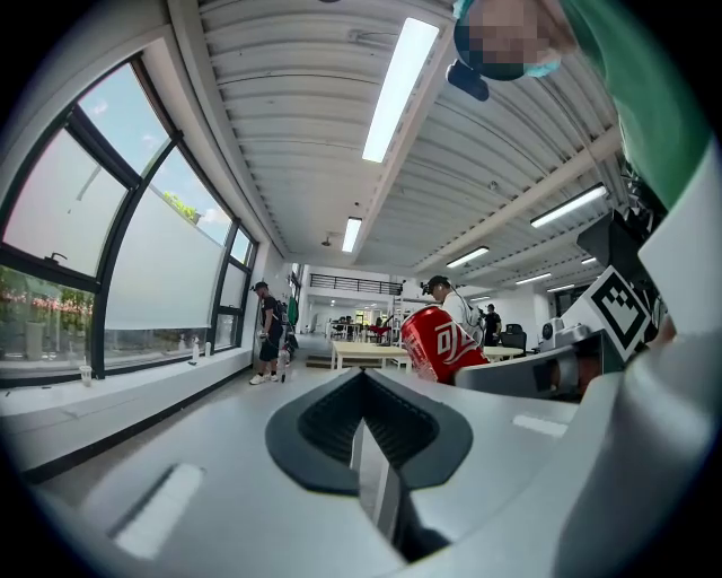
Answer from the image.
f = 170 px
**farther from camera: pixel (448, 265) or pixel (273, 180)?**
pixel (448, 265)

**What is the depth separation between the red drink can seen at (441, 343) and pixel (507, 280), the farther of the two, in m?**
around 4.25 m

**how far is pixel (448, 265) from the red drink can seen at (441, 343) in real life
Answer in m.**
around 4.17 m

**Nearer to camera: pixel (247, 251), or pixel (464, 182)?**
pixel (464, 182)

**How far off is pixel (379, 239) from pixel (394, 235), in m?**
around 0.36 m

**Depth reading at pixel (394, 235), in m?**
around 3.33 m

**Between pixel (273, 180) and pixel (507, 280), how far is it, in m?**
around 6.43 m

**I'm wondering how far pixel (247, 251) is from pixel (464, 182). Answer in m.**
around 3.85 m

